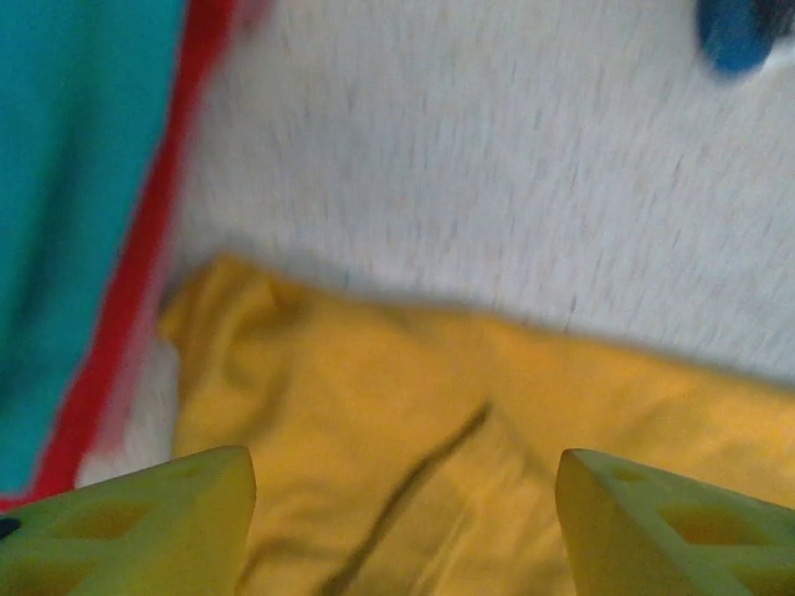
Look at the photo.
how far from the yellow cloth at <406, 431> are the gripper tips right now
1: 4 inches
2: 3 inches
1
